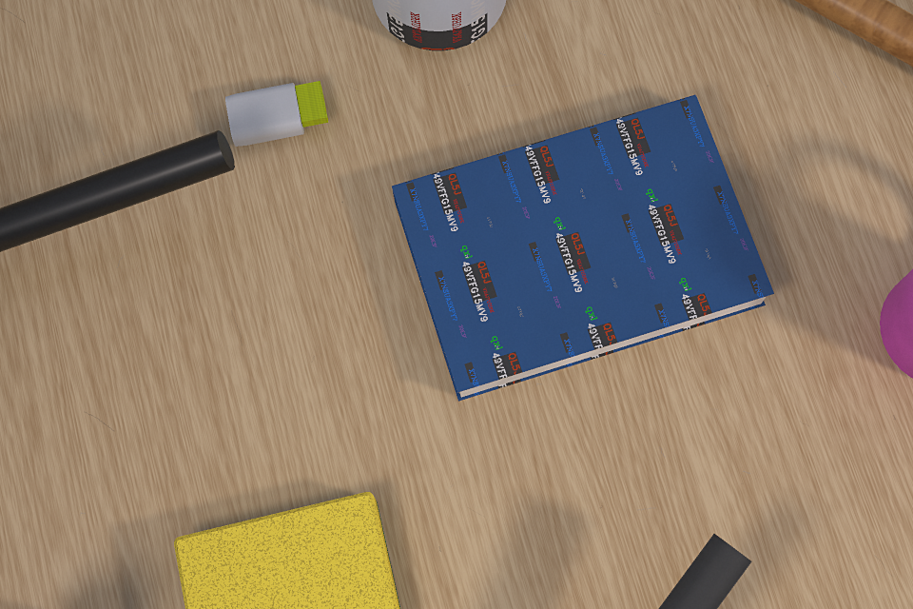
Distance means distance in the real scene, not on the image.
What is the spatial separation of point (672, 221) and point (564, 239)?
0.197ft

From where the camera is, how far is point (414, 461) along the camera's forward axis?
72.4 centimetres

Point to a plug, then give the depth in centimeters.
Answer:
(275, 112), 76.2 centimeters

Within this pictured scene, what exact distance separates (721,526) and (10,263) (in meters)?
0.42

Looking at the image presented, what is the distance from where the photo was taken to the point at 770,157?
0.77 meters

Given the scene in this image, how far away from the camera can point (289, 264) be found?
0.76m

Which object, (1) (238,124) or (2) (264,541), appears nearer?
(2) (264,541)

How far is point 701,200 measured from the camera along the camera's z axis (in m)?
0.73

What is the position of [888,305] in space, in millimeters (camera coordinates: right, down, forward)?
(234, 1, 727)

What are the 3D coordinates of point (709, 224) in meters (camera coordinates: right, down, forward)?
(0.138, -0.044, 0.731)

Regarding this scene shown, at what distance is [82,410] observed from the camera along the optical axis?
28.93 inches

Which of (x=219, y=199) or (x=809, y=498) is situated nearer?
(x=809, y=498)

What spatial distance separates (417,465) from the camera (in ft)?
2.37

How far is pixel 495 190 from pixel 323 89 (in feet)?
0.41

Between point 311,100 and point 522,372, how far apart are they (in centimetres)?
19.8

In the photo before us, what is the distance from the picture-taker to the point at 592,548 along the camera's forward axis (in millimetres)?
710

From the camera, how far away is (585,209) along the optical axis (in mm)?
735
